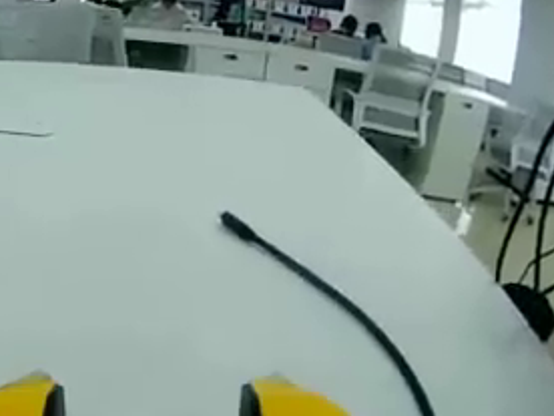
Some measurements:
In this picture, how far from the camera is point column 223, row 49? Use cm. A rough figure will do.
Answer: 226 centimeters from the camera.
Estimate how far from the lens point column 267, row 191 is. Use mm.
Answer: About 408 millimeters.
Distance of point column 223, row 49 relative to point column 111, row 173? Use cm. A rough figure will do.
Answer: Best guess: 207 centimeters.
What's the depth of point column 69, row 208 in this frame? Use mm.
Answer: 300 millimeters, roughly.
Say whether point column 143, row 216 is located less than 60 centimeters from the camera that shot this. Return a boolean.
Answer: true
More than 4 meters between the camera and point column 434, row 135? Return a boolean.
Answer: false
